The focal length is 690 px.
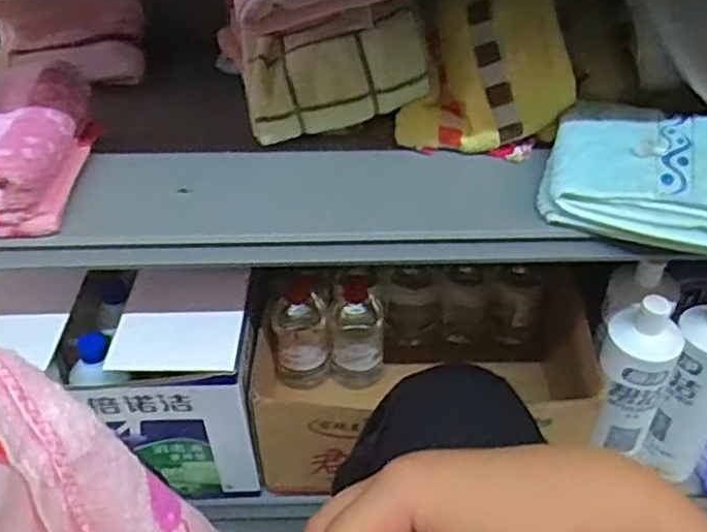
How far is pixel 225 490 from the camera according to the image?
81.5cm

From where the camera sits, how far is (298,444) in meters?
0.768

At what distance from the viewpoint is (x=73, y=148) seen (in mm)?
647

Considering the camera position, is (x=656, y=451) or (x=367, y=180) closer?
(x=367, y=180)

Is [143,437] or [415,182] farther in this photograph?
[143,437]

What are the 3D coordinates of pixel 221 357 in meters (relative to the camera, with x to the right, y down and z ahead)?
(-0.132, 0.092, 0.699)

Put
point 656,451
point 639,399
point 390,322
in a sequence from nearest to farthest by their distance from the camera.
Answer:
point 639,399 < point 656,451 < point 390,322

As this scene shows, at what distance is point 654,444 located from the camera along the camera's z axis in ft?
2.599

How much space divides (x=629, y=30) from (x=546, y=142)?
5.97 inches

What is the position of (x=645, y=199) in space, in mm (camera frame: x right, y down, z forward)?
(248, -56, 577)

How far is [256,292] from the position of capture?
31.30 inches

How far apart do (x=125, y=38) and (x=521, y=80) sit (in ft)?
1.607

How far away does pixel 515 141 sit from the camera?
70.2 centimetres

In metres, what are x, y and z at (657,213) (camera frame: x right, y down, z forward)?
(0.260, -0.045, 0.580)

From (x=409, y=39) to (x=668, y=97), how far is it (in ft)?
0.881

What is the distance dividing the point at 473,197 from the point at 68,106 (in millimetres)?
385

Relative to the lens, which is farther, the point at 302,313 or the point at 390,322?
the point at 390,322

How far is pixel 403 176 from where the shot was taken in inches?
25.93

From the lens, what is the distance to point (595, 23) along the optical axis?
2.391ft

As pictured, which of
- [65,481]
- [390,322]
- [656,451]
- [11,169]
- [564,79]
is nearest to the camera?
[65,481]

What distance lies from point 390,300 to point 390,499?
0.731 m

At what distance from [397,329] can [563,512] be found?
2.543 ft

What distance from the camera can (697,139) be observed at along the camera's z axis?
625mm
